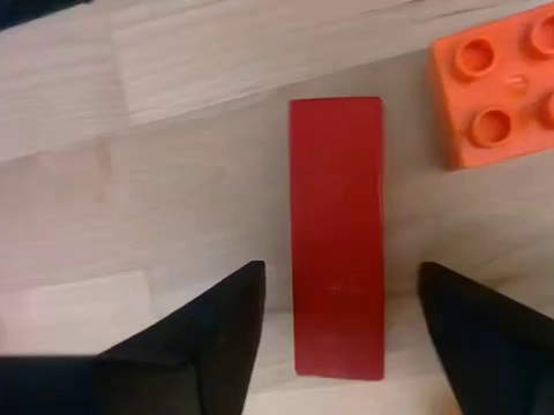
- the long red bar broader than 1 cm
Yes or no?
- Yes.
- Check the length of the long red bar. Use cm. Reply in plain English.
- A ruler laid along the long red bar would read about 6.9 cm.
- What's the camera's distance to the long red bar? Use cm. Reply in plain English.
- Looking through the camera, the long red bar is about 9.0 cm away.
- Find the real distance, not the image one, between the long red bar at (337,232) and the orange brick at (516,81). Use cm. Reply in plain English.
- Between the long red bar and the orange brick, the distance is 5.3 cm.
